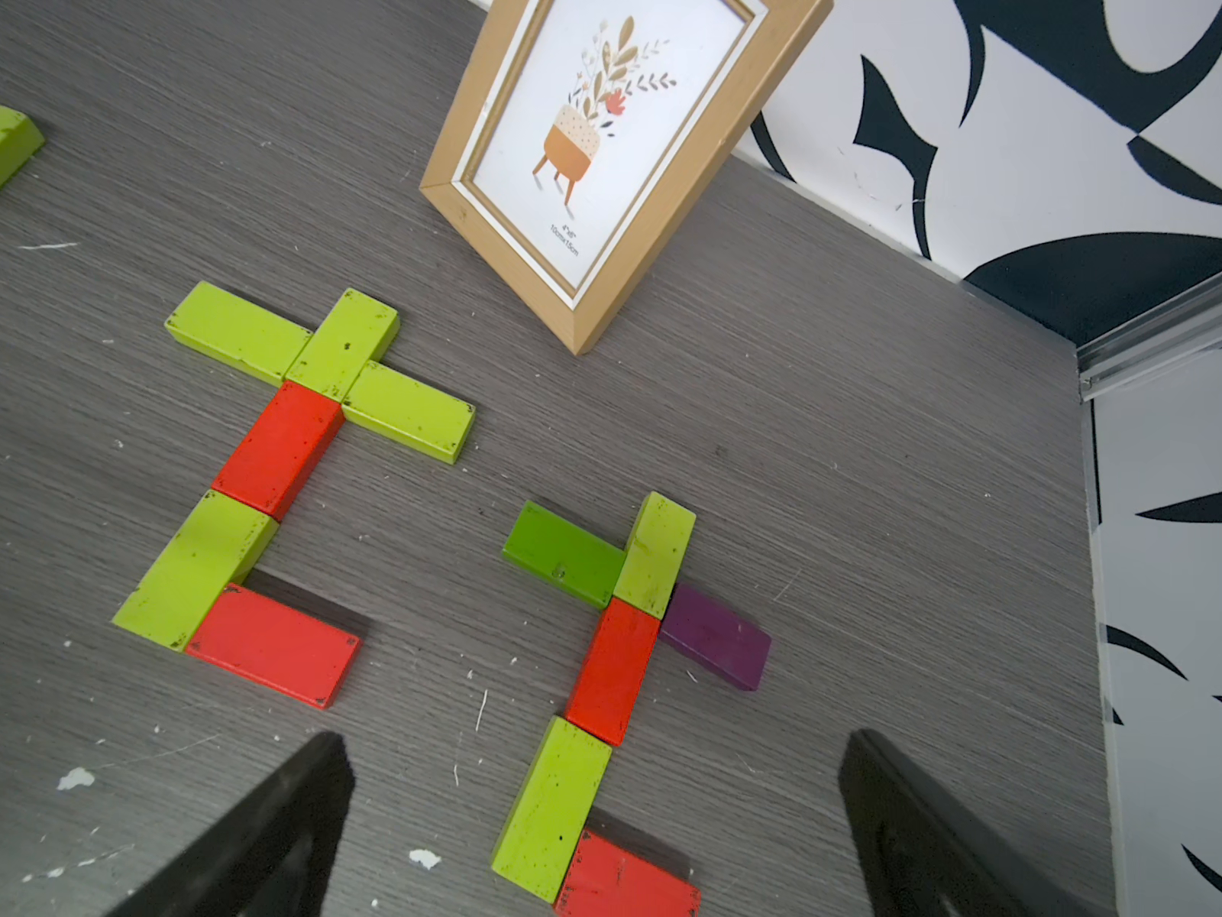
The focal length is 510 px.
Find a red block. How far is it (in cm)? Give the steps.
Position in the image: (258, 638)
Opposite edges: (206, 616), (344, 674)
Size in pixels = √((344 − 206)² + (674 − 616)²) = 150 px
True size ≈ 6.1 cm
Depth = focal length × true size / size in pixels = 510 × 6.1 / 150 = 20.7 cm
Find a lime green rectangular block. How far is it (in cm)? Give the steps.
Position in the image: (538, 838)
Opposite edges: (518, 794), (584, 823)
Size in pixels = √((584 − 518)² + (823 − 794)²) = 72 px
True size ≈ 3.1 cm
Depth = focal length × true size / size in pixels = 510 × 3.1 / 72 = 22.0 cm
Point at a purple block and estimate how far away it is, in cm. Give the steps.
Position in the image: (706, 632)
Opposite edges: (667, 607), (763, 667)
Size in pixels = √((763 − 667)² + (667 − 607)²) = 113 px
True size ≈ 5.9 cm
Depth = focal length × true size / size in pixels = 510 × 5.9 / 113 = 26.6 cm
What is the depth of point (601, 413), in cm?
31.0
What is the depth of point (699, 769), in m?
0.252
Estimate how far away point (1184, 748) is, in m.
0.331
